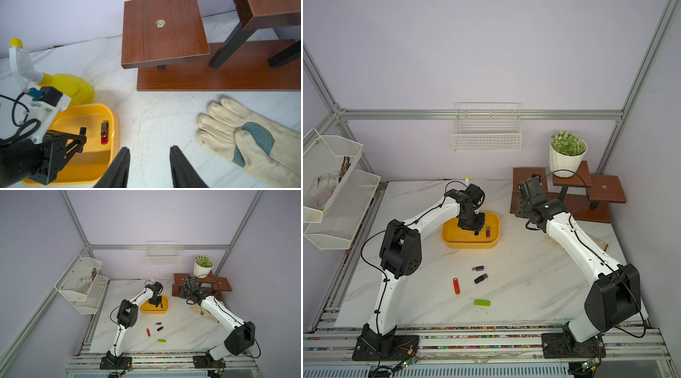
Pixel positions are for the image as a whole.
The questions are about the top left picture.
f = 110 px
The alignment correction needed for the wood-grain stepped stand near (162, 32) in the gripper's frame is 2.4 centimeters to the right and 9.3 centimeters up.
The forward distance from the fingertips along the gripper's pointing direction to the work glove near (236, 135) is 12.7 centimeters.
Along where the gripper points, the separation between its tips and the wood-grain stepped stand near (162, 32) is 15.8 centimeters.
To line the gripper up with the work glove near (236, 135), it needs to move 21.4 centimeters to the right.
